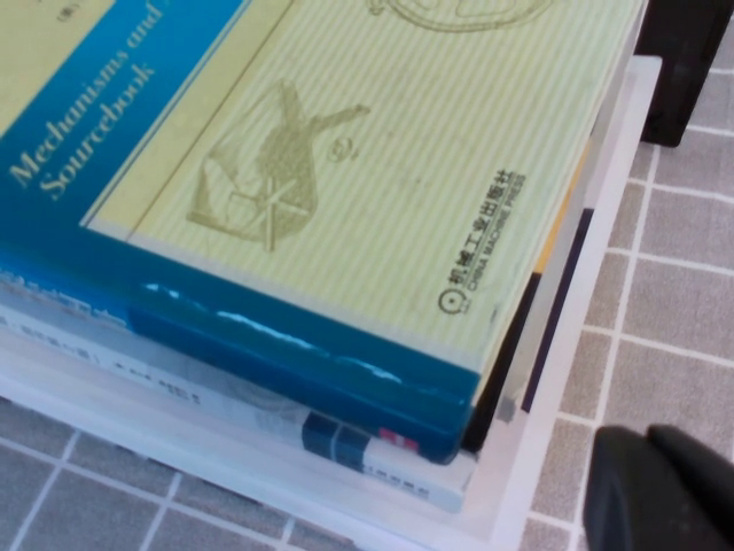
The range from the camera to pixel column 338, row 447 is 20.6 centimetres.
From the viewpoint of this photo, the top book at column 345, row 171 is 18.2 centimetres away.
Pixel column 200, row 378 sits 21.2 centimetres from the camera.
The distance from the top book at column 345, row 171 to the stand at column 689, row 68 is 17.7 centimetres.
